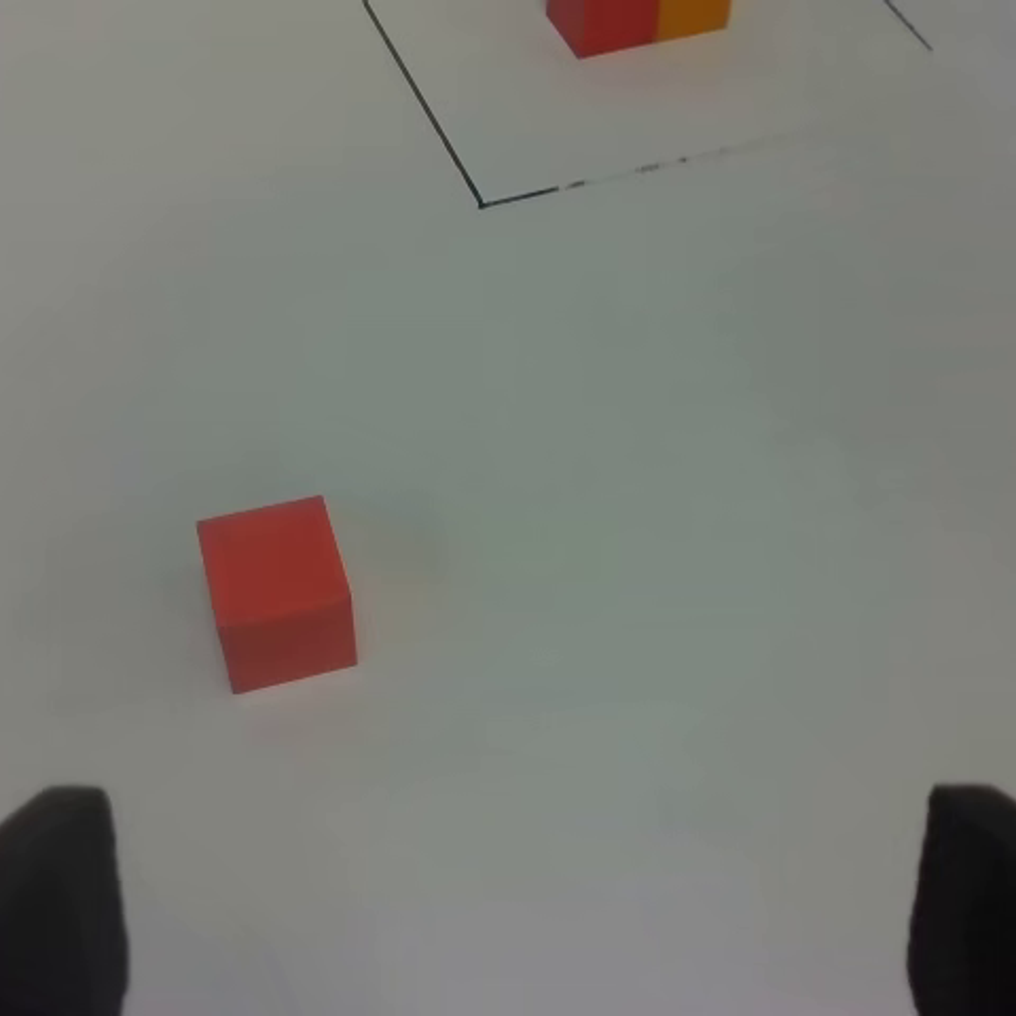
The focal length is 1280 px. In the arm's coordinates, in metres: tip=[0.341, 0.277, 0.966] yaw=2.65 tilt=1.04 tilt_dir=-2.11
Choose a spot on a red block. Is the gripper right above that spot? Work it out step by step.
Red block: pixel (274, 561)
Spot straight below the gripper: below the image
Error right in the image ≈ -0.053 m
Error up in the image ≈ 0.169 m
Image right, in the arm's axes = (cos(yaw), sin(yaw)) = (cos(2.65), sin(2.65)) = (-0.882, 0.472)
Image up, in the arm's axes = (-sin(yaw), cos(yaw)) = (-0.472, -0.882)
Move = error right · image right + error up · image up = -0.053 · (-0.882, 0.472) + 0.169 · (-0.472, -0.882) = (-0.033, -0.174) m
New position = tip + move = (0.341, 0.277) + (-0.033, -0.174) = (0.308, 0.103) m
Distance to move = √((-0.033)² + (-0.174)²) = 0.177 m
Lined up (within 0.02 m)? 0.177 ≥ 0.02, so no
